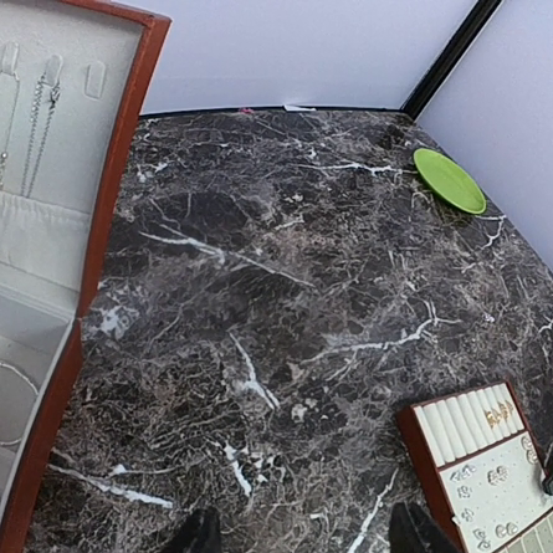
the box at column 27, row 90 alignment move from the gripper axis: left 13.7 cm / up 11.5 cm
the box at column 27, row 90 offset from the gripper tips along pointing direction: 12.9 cm
